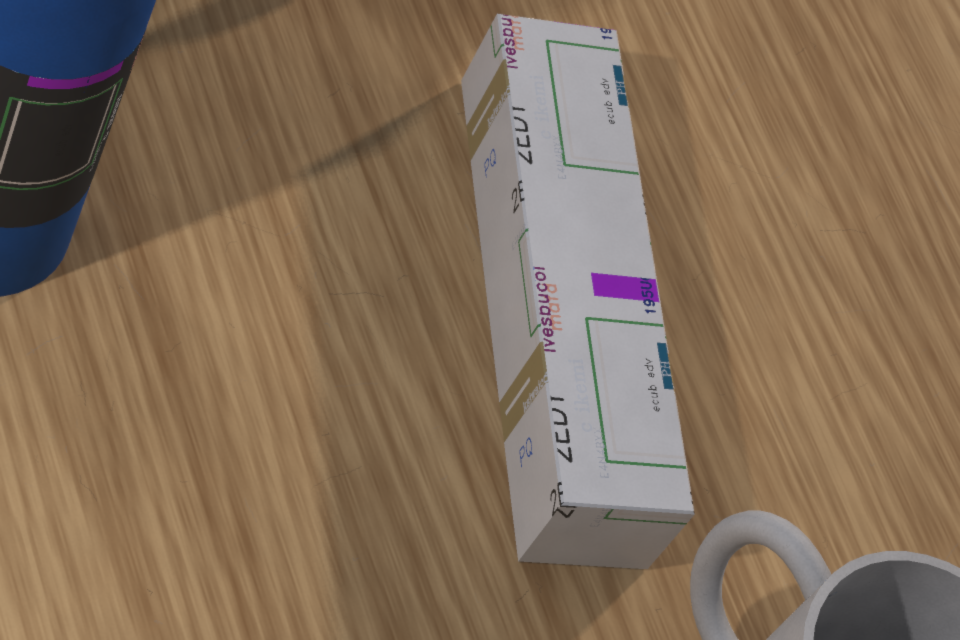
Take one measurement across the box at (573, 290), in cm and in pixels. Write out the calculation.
Real size ≈ 5.9 cm
Edges: (487, 301), (656, 281)
Size in the image = √((656 - 487)² + (301 - 281)²) = 170 px
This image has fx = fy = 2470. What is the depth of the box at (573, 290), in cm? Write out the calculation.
Depth = focal length × real size / size in the image = 2470 × 5.9 / 170 = 85.7 cm
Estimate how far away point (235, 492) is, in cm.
76.7
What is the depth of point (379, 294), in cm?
82.4
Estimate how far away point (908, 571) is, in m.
0.718
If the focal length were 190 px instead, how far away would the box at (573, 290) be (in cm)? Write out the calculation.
Depth = focal length × real size / size in the image = 190 × 5.9 / 170 = 6.6 cm
